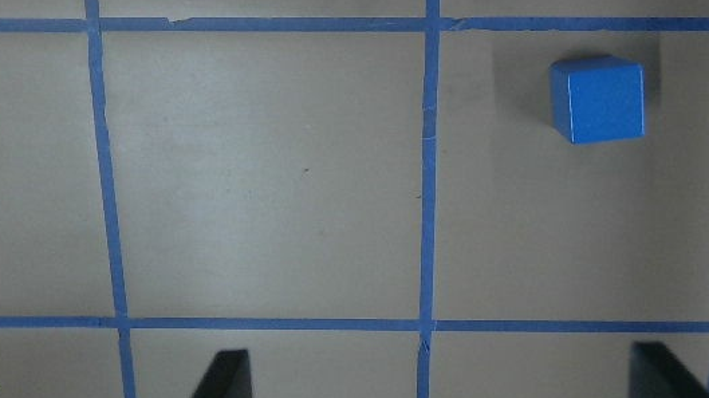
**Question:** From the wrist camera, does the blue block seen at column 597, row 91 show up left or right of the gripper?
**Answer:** right

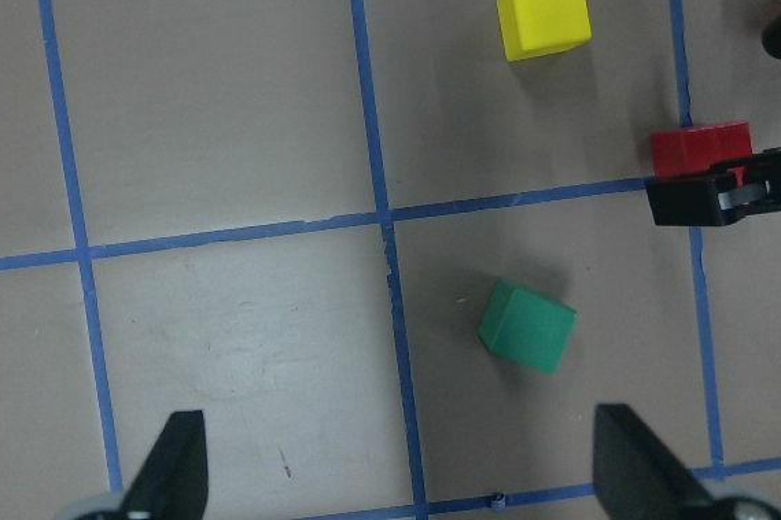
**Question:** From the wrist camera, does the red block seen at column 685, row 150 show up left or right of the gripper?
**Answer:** right

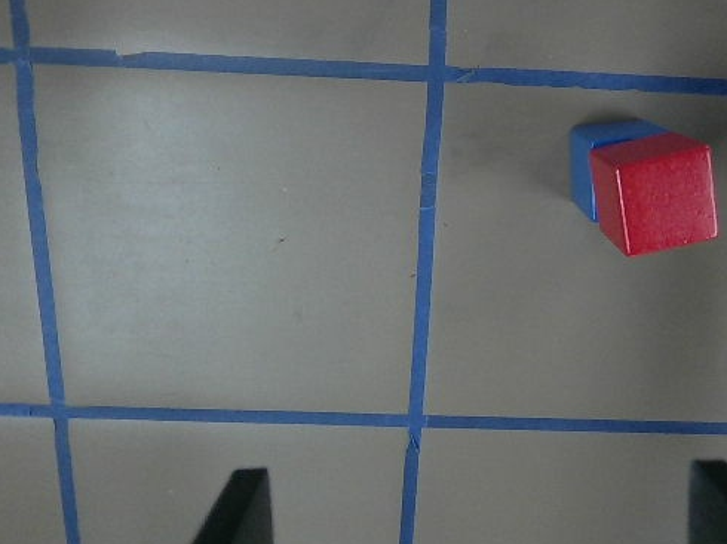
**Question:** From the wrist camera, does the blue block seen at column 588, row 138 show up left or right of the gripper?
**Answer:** right

